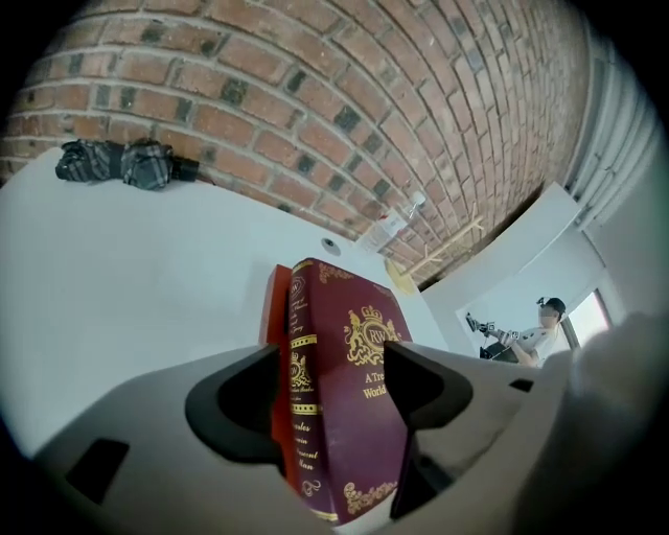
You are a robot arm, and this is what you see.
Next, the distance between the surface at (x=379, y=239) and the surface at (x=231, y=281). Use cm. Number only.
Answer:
35.8
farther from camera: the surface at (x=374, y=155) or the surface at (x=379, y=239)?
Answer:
surface at (x=379, y=239)
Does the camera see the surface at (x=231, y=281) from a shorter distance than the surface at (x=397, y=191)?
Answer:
yes
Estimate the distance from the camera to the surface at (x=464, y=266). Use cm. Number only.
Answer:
90.2
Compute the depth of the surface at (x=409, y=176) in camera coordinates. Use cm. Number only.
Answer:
36.5
